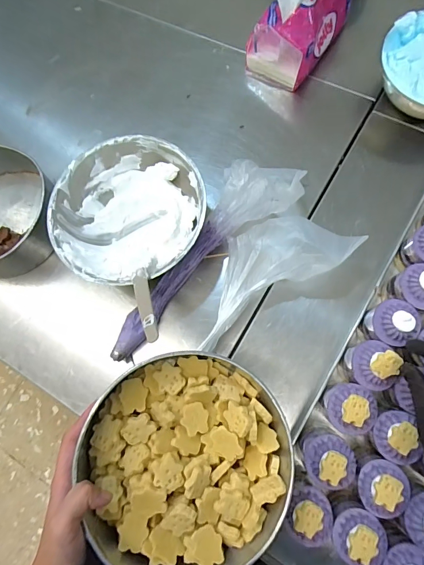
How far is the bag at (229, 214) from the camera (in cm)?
52.3
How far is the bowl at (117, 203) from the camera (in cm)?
53.7
